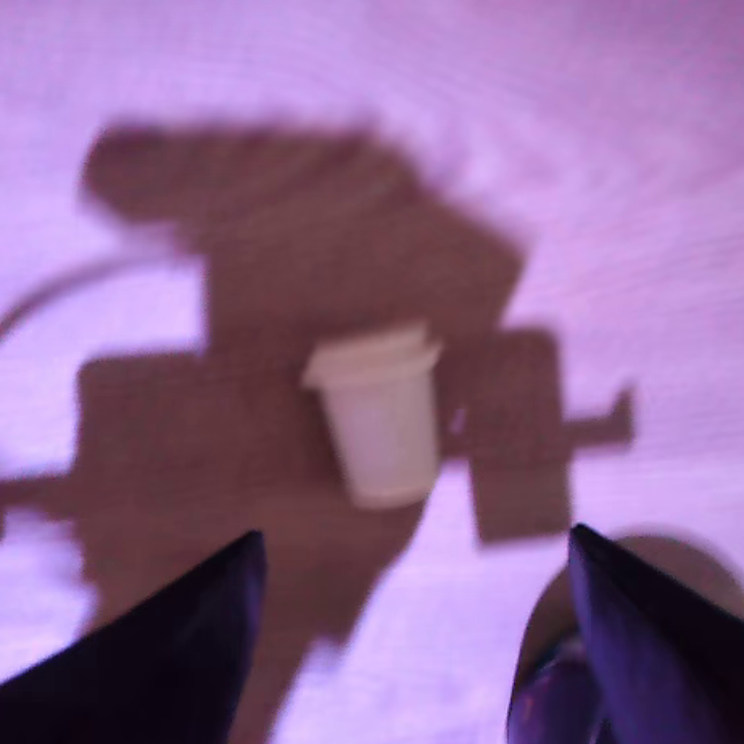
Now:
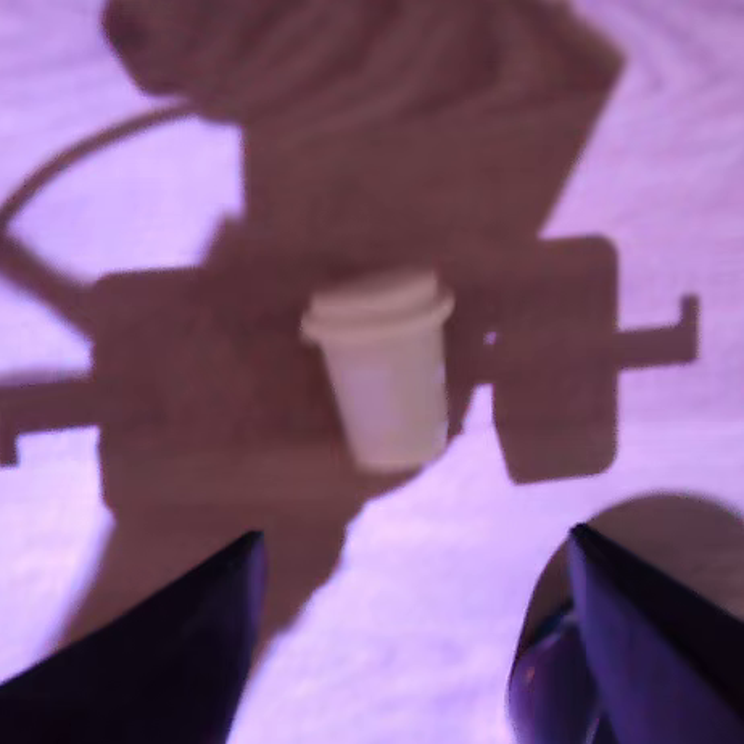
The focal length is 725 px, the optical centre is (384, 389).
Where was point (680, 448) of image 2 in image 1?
[651, 486]
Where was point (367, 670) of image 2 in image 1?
[371, 712]
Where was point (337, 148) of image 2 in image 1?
[332, 225]
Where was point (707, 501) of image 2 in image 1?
[680, 536]
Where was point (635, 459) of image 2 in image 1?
[611, 497]
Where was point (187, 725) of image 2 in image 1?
on the gripper
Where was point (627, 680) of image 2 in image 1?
on the gripper
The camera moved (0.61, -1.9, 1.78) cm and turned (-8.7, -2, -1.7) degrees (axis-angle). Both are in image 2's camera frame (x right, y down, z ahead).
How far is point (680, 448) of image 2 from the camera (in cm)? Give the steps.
In image 1: (651, 486)
Lens distortion: small
Corrected for the turn = (651, 486) rotated by (8.7, 2, 1.7) degrees = (676, 384)
Parallax in y = 384 − 448 = -64 px
Pixels from centre = 384 − 389 = -5 px
Depth = (focal length × move down − pixels from centre × move ahead) ÷ parallax = (725 × (-1.9) − (-5) × 1.78) ÷ (-64) = (-1377.5 − (-8.9)) ÷ (-64) = -1368.6 ÷ (-64) = 21.4 cm
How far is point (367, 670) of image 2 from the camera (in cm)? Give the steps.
In image 1: (371, 712)
Lens distortion: small
Corrected for the turn = (371, 712) rotated by (8.7, 2, 1.7) degrees = (389, 587)
Parallax in y = 587 − 670 = -83 px
Pixels from centre = 587 − 389 = 198 px
Depth = (focal length × move down − pixels from centre × move ahead) ÷ parallax = (725 × (-1.9) − 198 × 1.78) ÷ (-83) = (-1377.5 − 352.44) ÷ (-83) = -1729.94 ÷ (-83) = 20.8 cm
